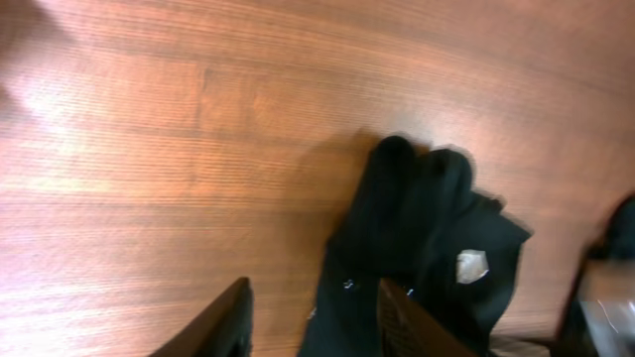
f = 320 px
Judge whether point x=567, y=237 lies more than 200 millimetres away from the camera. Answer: yes
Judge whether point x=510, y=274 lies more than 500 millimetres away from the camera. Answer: no
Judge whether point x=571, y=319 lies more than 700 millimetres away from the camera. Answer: no
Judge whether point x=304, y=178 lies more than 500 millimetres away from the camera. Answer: no
